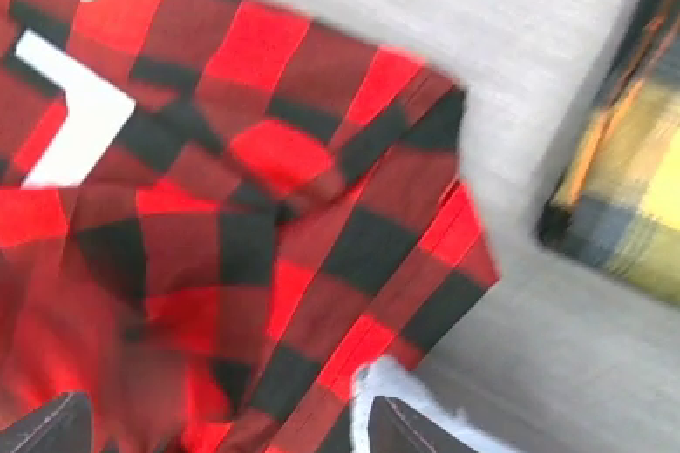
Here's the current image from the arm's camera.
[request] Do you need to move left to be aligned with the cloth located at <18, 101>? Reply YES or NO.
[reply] YES
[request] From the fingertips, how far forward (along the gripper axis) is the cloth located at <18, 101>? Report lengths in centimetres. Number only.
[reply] 23.9
